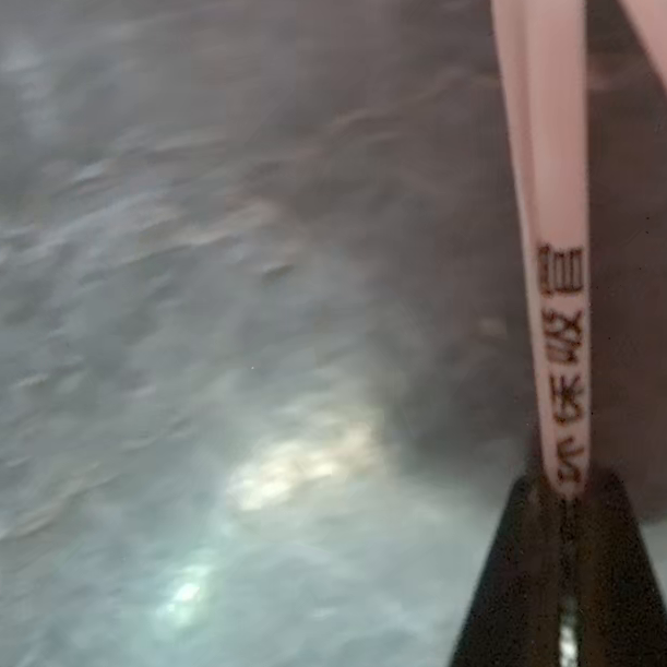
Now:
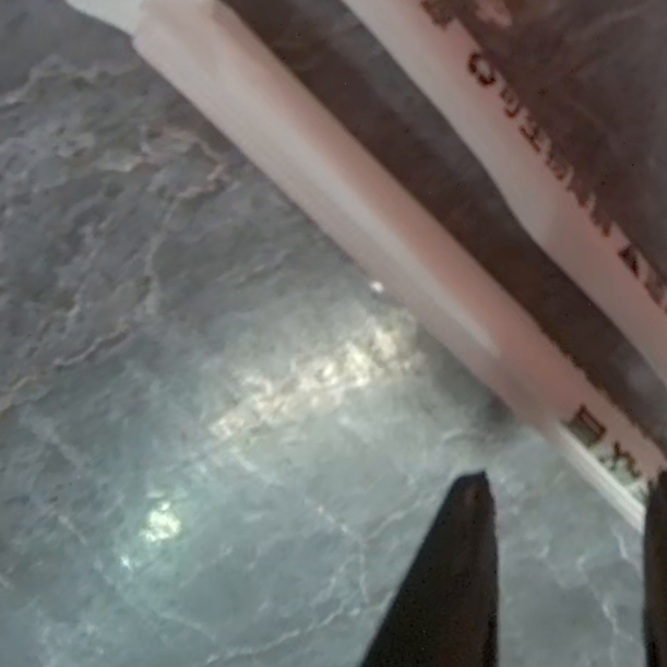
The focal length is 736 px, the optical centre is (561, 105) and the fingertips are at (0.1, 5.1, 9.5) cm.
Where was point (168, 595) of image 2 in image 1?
out of view
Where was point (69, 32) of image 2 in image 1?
[153, 105]
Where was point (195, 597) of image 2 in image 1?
out of view
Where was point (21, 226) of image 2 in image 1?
[96, 303]
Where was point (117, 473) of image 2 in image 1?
[181, 564]
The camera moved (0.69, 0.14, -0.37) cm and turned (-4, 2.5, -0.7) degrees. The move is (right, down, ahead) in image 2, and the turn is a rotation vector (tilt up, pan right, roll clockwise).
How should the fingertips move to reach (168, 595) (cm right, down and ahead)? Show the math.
Match in image 1: out of view, so can't triangulate
Estimated depth: about 11.1 cm
Right of the camera: about -5.9 cm
Down from the camera: about 6.9 cm
Offset = (right, down, depth) - fingertips = (-5.9, 6.9, 11.1) - (0.1, 5.1, 9.5) = (-6.0, 1.8, 1.6) cm
Between the fingers? no
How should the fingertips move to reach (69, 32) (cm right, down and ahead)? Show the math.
Match in image 1: (153, 105)
Lens distortion: small
Without the rotation = (153, 105) rotated by (4, -2.5, 0.7) degrees = (109, 48)
Disparity in x = 109 - 69 = 40 px
Pixels from centre = 109 - 561 = -452 px
Depth = (focal length * move right - pixels from centre * move ahead) / disparity = (736 * 0.69 - (-452) * (-0.37)) / 40 = (507.84 - 167.24) / 40 = 340.6 / 40 = 8.5 cm
Right of the camera = (x - centre x) * depth / focal length = (69 - 561) * 8.5 / 736 = -5.7 cm
Down from the camera = (y - centre y) * depth / focal length = (32 - 105) * 8.5 / 736 = -0.8 cm
Offset = (right, down, depth) - fingertips = (-5.7, -0.8, 8.5) - (0.1, 5.1, 9.5) = (-5.8, -5.9, -1.0) cm
Between the fingers? no
